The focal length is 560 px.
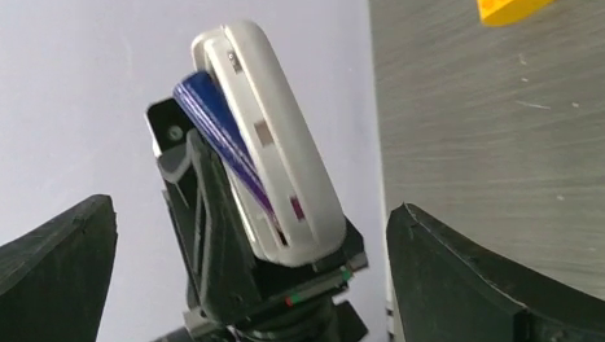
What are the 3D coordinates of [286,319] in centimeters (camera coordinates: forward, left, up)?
(25.5, 0.8, -6.7)

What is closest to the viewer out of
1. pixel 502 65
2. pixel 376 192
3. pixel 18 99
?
pixel 502 65

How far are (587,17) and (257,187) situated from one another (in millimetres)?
386

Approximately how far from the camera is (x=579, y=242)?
0.438 metres

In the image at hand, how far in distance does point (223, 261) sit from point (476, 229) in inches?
15.64

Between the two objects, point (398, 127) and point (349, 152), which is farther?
point (349, 152)

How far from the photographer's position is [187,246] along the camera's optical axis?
9.53 inches

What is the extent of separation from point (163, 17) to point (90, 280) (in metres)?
0.630

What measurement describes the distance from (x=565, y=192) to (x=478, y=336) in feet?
1.296

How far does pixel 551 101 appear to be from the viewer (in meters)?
0.455

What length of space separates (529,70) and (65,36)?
513 mm

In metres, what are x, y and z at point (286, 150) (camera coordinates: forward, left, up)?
(0.113, 0.003, 0.004)

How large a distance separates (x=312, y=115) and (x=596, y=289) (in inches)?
16.98

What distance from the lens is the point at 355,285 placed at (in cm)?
79.2

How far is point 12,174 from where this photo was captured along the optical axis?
2.042ft

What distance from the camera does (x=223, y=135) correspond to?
0.128 m

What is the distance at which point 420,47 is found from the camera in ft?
2.016

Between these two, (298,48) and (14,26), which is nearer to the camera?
(14,26)

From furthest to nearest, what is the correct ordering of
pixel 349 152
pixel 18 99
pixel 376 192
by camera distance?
pixel 349 152
pixel 376 192
pixel 18 99

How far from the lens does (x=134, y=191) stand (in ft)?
2.214

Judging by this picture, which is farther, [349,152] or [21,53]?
[349,152]

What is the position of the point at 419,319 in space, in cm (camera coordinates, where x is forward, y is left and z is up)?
(12.5, -2.5, -3.2)

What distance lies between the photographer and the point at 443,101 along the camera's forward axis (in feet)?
1.907
